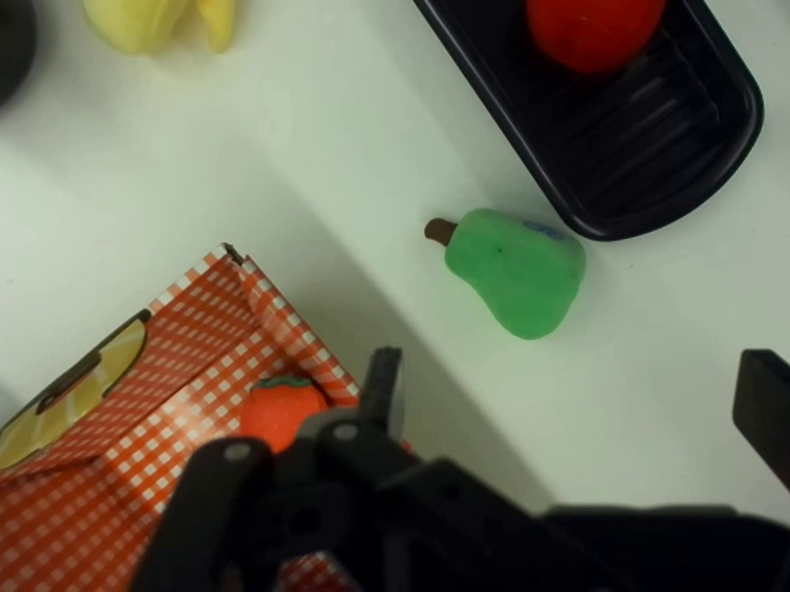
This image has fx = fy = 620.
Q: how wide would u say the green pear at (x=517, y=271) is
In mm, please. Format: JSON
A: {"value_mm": 55}
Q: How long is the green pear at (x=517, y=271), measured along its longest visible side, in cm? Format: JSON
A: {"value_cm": 8.1}
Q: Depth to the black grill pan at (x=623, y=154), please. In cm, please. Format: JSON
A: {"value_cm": 40.3}
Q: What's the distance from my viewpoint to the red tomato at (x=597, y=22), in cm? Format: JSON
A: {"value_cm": 33.9}
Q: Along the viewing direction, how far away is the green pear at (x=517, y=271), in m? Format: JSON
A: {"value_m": 0.343}
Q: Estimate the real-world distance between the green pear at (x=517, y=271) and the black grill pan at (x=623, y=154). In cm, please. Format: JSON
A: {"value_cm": 12.4}
